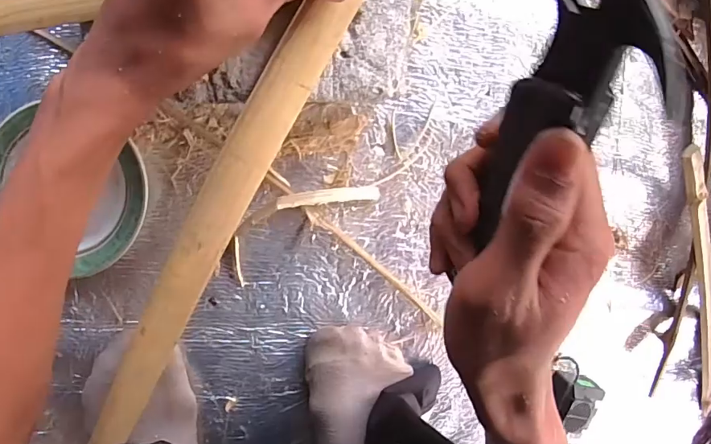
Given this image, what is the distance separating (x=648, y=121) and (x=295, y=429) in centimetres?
48.1

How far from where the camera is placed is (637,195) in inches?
18.51

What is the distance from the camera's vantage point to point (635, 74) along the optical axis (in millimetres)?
434

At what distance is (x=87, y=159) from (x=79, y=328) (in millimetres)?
222

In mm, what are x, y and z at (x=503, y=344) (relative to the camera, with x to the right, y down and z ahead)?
(58, 45, 181)

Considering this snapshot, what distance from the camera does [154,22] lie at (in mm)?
181

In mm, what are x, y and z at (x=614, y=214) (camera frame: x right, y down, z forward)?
(272, -19, 466)

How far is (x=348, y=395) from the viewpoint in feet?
1.30

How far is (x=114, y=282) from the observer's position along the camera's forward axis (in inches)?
13.90

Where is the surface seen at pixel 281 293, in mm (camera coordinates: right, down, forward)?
(-59, 58, 390)

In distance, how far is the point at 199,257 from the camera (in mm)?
282

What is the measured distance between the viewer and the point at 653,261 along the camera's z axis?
20.12 inches

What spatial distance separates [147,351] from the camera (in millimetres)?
293

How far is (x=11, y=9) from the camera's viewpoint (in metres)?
0.20

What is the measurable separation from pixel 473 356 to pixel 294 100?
0.534 feet
